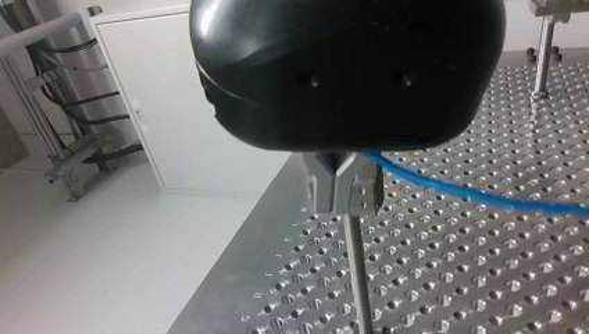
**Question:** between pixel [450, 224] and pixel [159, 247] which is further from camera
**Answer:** pixel [159, 247]

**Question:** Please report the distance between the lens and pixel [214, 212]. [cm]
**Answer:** 161

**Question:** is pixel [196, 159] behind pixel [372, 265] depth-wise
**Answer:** yes

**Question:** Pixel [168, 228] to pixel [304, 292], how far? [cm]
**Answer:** 137

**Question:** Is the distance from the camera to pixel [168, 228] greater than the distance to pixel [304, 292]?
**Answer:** yes

